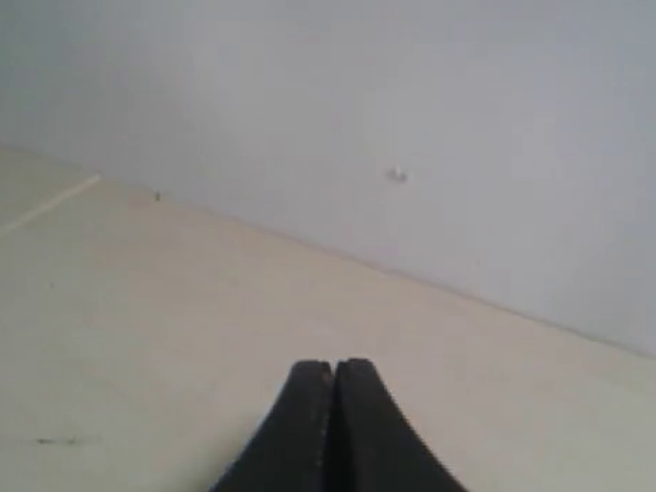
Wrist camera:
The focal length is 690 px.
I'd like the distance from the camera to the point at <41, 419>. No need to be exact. About 63 centimetres
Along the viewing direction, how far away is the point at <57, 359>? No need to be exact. About 70 centimetres
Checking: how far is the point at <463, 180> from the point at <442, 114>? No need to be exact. About 7 centimetres
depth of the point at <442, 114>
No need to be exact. About 63 centimetres
